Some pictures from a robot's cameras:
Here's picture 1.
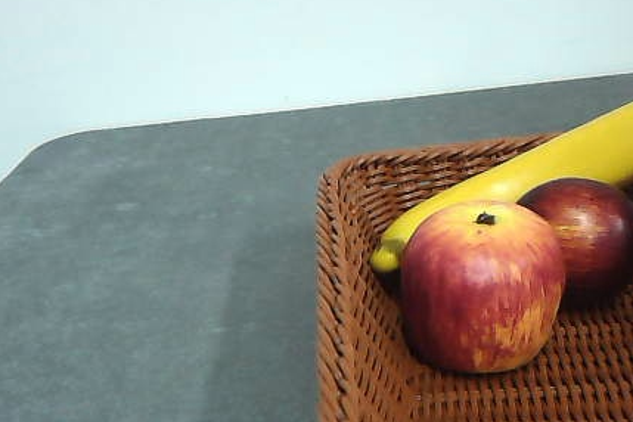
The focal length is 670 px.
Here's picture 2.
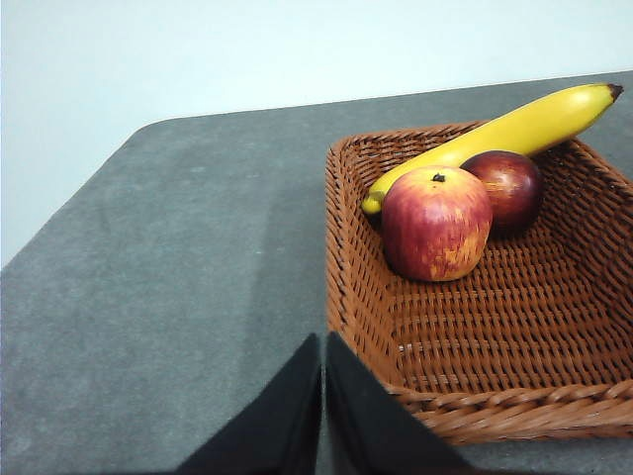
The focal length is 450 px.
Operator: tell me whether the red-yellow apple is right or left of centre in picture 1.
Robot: right
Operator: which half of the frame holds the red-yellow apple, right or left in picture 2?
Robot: right
